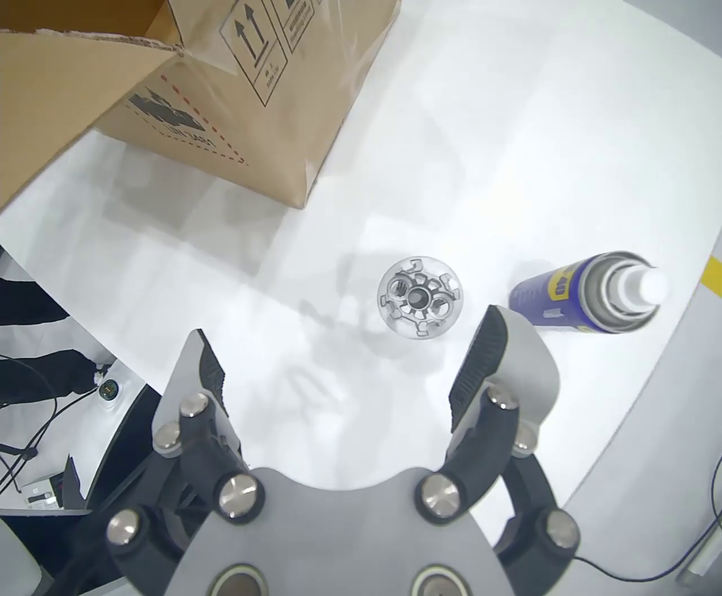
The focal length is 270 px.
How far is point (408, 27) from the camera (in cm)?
25.5
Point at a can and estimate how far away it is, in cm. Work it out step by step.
Location: (572, 294)
Endpoints: (577, 262), (587, 332)
Size in pixels = sqrt((587 - 577)^2 + (332 - 262)^2) = 71 px
True size: about 4.1 cm
Depth = focal length * true size / size in pixels = 270 * 4.1 / 71 = 15.6 cm
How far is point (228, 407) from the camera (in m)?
0.27
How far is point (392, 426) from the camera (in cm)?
24.6
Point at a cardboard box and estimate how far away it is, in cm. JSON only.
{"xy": [244, 92], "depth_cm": 14.4}
